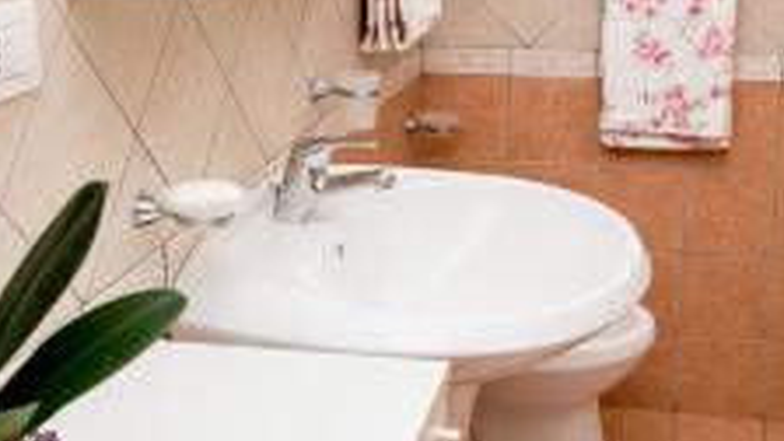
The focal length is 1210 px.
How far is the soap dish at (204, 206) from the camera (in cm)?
129.3
